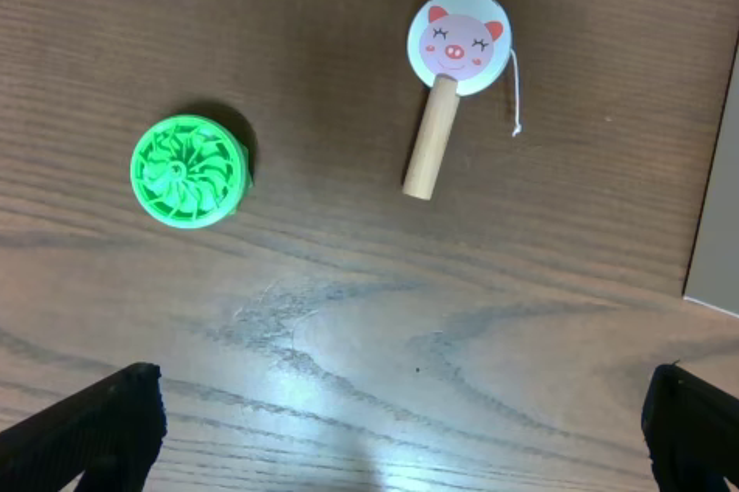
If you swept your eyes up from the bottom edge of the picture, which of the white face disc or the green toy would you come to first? the green toy
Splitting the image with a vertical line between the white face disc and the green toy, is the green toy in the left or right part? left
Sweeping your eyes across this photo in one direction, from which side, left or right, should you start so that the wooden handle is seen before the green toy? right
